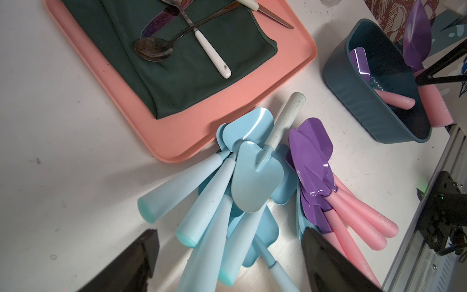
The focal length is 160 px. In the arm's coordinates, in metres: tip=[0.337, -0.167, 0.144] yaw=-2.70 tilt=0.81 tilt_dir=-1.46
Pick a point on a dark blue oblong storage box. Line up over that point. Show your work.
Dark blue oblong storage box: at (394, 125)
Going straight down, the gripper lands at: (206, 218)
Offset right in the picture ≈ 0.342 m
Offset up in the picture ≈ 0.132 m
Picture right, in the arm's axes = (cos(yaw), sin(yaw)) = (cos(-2.70), sin(-2.70)) = (-0.904, -0.427)
Picture up, in the arm's axes = (-sin(yaw), cos(yaw)) = (0.427, -0.904)
Move = offset right * picture right + offset up * picture up = 0.342 * (-0.904, -0.427) + 0.132 * (0.427, -0.904) = (-0.253, -0.265) m
New position = tip + move = (0.337, -0.167) + (-0.253, -0.265) = (0.084, -0.432) m
Distance to move = sqrt((-0.253)^2 + (-0.265)^2) = 0.366 m
Lined up to begin with (within 0.02 m)? 0.366 >= 0.02, so no
